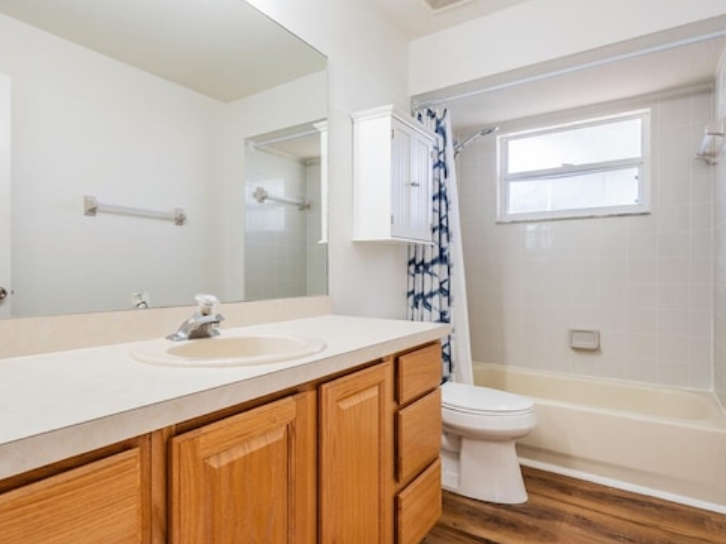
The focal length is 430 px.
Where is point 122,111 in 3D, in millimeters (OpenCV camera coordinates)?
(-688, -455, 1223)

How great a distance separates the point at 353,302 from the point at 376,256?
325 mm

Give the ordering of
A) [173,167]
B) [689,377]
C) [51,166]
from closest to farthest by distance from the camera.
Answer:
[51,166] → [173,167] → [689,377]

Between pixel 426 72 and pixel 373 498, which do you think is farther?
pixel 426 72

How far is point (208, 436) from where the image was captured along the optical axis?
72 cm

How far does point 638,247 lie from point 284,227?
2320 millimetres

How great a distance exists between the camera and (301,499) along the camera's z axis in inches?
36.4

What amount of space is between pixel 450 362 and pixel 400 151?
1205 mm

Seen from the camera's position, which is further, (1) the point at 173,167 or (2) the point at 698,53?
(2) the point at 698,53

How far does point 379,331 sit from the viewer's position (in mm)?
1456

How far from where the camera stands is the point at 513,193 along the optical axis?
3.24 m

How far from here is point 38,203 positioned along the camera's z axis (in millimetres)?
1046

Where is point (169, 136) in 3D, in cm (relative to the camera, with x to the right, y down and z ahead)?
(-61, -43, 135)

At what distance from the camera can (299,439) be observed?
929 mm

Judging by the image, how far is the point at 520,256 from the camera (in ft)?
10.4

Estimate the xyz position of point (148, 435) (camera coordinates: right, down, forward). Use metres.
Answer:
(-0.33, 0.25, 0.65)

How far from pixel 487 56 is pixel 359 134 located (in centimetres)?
88

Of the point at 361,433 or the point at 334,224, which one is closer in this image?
the point at 361,433

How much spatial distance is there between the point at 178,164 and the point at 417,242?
1271mm

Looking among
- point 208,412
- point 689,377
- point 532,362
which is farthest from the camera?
point 532,362

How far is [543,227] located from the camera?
3.10 metres

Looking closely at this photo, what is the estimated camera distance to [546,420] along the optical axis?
2.29 meters

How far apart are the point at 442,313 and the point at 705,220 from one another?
169 centimetres
